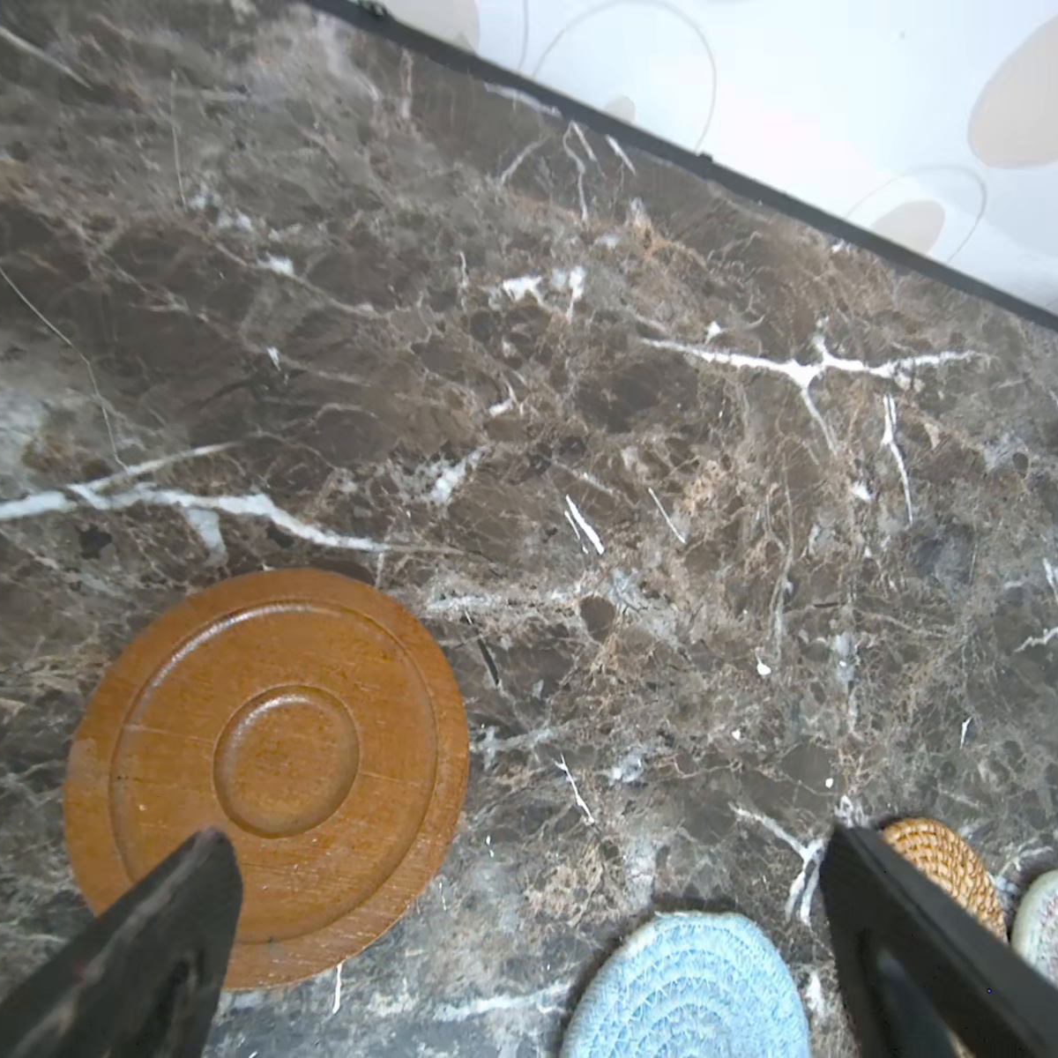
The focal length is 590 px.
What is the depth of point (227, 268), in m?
0.21
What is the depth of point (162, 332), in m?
0.20
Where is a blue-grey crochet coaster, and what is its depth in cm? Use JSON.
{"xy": [693, 989], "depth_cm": 21.3}
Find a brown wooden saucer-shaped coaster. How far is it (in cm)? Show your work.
Position in the image: (276, 721)
Endpoints: (107, 674), (437, 868)
Apparent size = √((437 − 107)² + (868 − 674)²) = 383 px
True size ≈ 11.2 cm
Depth = focal length × true size ÷ apparent size = 590 × 11.2 ÷ 383 = 17.3 cm
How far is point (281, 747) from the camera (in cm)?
17.8
